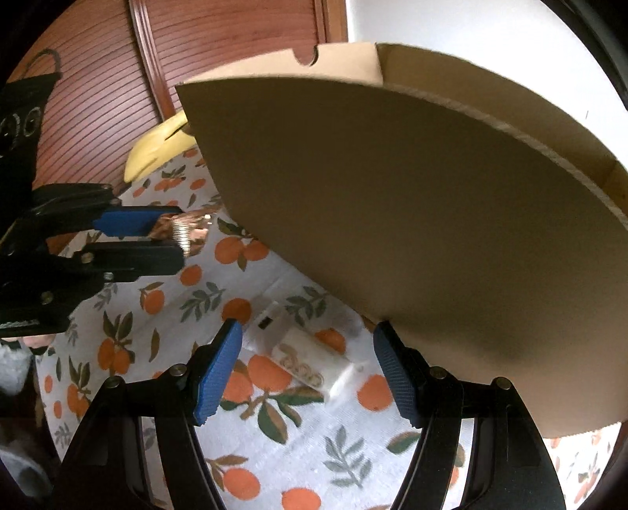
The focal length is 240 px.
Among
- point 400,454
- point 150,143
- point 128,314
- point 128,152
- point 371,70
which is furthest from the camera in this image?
point 128,152

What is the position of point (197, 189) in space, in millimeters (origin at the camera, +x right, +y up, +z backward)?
(-120, 77, -234)

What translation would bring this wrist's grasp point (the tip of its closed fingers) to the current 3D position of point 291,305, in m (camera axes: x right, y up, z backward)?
(-0.011, 0.009, -0.018)

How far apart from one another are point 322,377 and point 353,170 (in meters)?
0.09

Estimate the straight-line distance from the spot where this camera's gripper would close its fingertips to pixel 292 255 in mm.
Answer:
45

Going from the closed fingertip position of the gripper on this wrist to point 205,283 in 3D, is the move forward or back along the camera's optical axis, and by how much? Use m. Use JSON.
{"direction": "forward", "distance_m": 0.033}

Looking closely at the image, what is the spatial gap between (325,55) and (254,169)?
15.6cm

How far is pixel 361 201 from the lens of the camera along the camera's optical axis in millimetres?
69

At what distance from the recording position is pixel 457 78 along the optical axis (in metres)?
0.16

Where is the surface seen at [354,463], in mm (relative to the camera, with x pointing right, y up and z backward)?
(24, -103, -89)

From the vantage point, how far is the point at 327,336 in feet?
0.44

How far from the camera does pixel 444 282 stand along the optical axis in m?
0.07

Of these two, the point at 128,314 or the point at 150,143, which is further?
the point at 150,143

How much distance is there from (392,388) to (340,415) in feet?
0.13

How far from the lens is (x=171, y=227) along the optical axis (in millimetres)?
98

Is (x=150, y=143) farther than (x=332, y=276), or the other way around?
(x=150, y=143)

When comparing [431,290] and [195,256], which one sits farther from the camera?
[195,256]

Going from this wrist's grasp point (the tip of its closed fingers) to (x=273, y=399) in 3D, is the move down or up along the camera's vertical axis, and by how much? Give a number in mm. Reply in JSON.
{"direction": "down", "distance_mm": 39}

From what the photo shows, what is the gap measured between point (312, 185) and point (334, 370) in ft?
0.28

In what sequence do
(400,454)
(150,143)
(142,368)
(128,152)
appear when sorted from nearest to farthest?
(400,454) < (142,368) < (150,143) < (128,152)

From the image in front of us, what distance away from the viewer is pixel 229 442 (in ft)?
0.33

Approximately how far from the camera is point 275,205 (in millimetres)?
113

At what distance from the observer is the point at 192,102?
9.5 centimetres

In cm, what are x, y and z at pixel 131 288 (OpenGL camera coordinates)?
(-15.0, -2.4, -16.5)

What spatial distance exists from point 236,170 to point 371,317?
0.354 ft

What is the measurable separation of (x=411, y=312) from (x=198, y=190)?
0.765 ft

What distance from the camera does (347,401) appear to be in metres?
0.11
